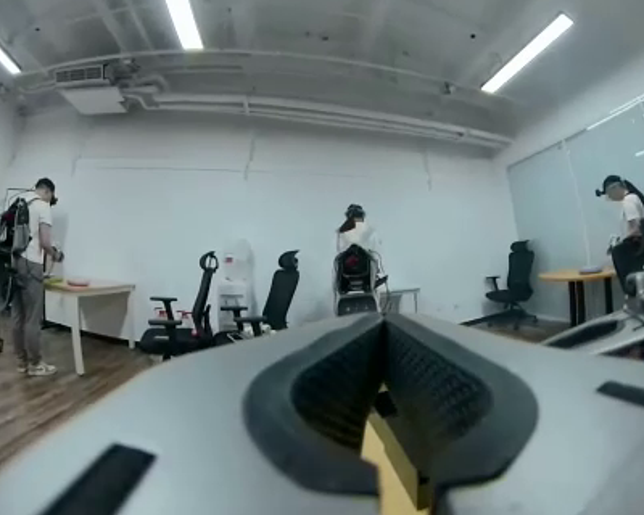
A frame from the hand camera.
how much farther the surface at (472, 267) is than the surface at (166, 86): 0.72 m
the surface at (338, 89) camera depth: 2.66 m
measured depth of the surface at (155, 197): 2.55 m
